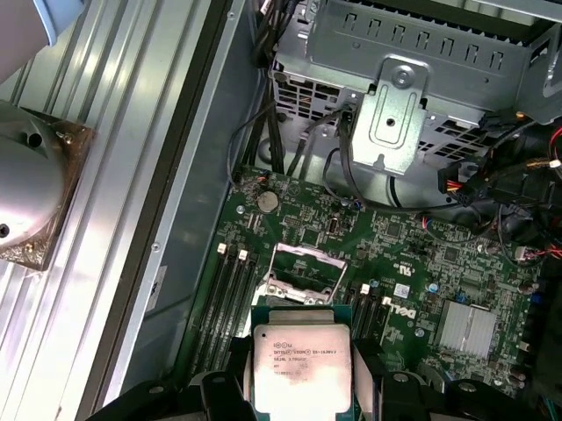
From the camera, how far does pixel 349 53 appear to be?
0.861ft

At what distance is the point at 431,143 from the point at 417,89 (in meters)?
0.07

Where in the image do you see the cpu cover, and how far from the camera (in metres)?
(304, 257), 0.332 metres

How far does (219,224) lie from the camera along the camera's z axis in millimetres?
337

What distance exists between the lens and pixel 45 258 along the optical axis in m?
0.35

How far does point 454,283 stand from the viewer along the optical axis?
325 mm

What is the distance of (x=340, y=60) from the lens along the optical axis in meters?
0.26

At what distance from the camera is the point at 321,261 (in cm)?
33.1

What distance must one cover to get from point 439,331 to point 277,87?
26.3 centimetres

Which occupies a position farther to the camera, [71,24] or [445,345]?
[71,24]

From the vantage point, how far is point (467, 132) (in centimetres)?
27.4

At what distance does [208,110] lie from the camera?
193mm

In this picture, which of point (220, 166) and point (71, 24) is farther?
point (71, 24)

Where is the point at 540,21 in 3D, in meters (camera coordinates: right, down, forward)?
(0.192, -0.144, 0.255)

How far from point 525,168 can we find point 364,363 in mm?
212

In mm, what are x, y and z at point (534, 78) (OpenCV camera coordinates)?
(176, -95, 239)

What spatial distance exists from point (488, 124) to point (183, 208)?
22.1cm

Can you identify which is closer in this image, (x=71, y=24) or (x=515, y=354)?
(x=515, y=354)
